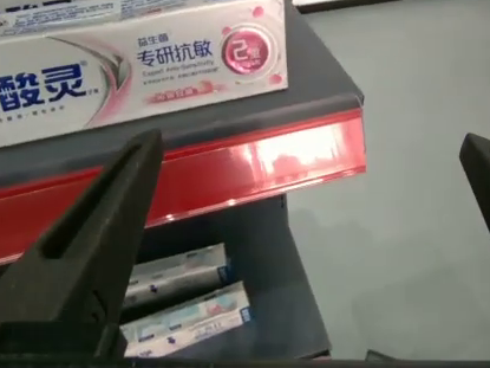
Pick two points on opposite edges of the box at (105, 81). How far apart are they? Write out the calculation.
Physical size ≈ 6.0 cm
Edge pixels: (94, 22), (113, 123)
Size in pixels = √((113 − 94)² + (123 − 22)²) = 103 px
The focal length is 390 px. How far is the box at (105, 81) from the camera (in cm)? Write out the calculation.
Distance from the camera = focal length × physical size ÷ size in pixels = 390 × 6.0 ÷ 103 = 22.7 cm
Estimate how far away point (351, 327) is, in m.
1.322
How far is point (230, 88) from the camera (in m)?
0.240
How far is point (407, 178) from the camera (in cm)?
184.7
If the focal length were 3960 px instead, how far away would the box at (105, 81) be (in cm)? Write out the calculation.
Distance from the camera = focal length × physical size ÷ size in pixels = 3960 × 6.0 ÷ 103 = 230.7 cm
